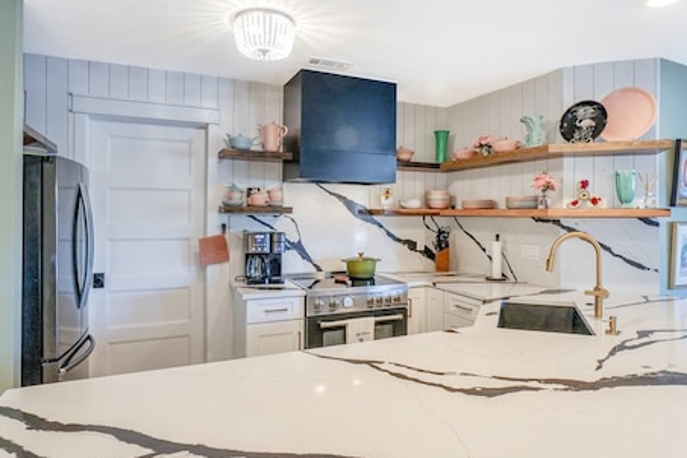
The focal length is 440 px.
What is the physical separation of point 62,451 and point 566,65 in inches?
122

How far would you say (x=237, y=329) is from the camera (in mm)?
2957

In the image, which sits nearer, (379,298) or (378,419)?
(378,419)

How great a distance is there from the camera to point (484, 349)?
4.66 feet

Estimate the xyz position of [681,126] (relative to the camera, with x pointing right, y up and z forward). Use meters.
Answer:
(2.21, 0.67, 2.75)

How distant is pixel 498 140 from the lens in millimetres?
3172

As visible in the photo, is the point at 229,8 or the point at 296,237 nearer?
the point at 229,8

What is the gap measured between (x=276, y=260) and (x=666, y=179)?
2.65 meters

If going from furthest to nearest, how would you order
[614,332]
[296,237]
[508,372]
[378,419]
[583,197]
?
[296,237] → [583,197] → [614,332] → [508,372] → [378,419]

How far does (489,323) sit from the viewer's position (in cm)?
180

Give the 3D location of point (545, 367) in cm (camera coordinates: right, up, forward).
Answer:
(59, -40, 124)

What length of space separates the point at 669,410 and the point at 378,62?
2.41m

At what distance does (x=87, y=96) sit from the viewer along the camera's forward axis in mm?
2867

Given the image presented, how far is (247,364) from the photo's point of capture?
1309 mm

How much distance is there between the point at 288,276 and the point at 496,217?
1.67m

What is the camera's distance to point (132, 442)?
0.86 metres

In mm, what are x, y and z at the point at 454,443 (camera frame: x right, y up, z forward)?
(213, -411, 823)

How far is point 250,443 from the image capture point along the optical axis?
84 centimetres

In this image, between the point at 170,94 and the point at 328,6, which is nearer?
the point at 328,6

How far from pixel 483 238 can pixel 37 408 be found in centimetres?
312

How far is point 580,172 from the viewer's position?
2762 mm

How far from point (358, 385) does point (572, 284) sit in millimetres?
2219

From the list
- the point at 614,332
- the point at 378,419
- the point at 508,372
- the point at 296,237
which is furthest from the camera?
the point at 296,237
